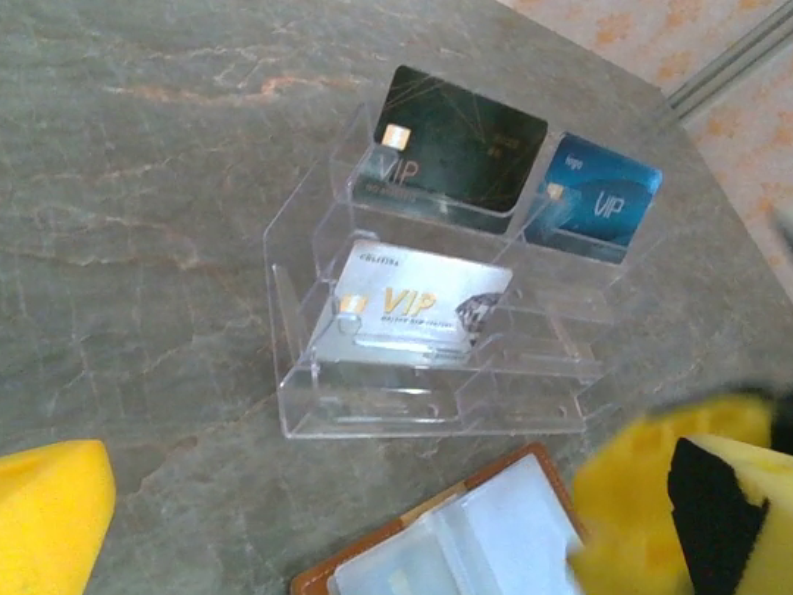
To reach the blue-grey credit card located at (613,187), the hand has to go right.
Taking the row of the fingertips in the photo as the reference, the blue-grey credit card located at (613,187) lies above it.
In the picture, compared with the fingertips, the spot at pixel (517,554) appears lower.
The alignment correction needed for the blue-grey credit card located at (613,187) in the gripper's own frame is 11.8 cm to the right and 2.8 cm down.
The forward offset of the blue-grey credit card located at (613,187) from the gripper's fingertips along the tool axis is 21.9 cm.
